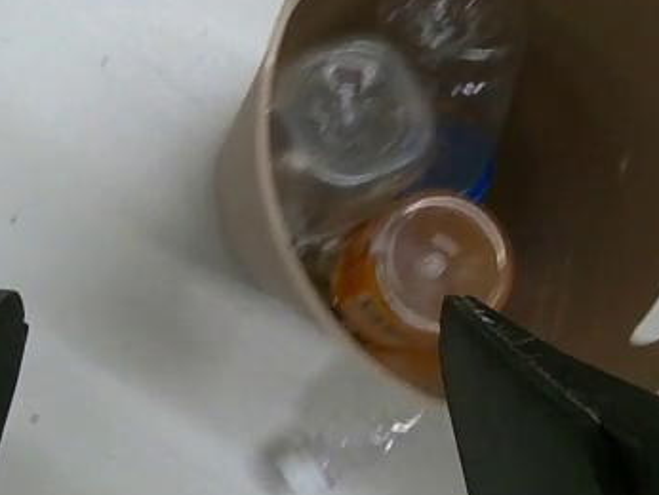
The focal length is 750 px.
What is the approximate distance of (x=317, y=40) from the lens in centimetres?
28.5

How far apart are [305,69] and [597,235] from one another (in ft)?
0.565

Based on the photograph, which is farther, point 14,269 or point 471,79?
point 14,269

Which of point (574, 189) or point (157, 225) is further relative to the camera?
point (157, 225)

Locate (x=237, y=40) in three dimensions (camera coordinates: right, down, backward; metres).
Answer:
(-0.059, -0.131, -0.466)

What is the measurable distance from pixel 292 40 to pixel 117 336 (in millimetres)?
244

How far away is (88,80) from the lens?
1.451ft

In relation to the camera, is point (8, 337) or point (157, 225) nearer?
point (8, 337)

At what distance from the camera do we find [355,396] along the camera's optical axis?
0.487 m

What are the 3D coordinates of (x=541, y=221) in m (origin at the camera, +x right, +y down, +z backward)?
(0.108, -0.013, -0.396)

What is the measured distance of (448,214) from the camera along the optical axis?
324 mm

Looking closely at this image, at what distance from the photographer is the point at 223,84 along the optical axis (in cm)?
46.4

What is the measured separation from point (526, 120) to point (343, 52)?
0.455ft

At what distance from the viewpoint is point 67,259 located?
43.9cm

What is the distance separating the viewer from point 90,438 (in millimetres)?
443

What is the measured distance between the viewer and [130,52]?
449 mm

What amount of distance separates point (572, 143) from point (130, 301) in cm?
26.4
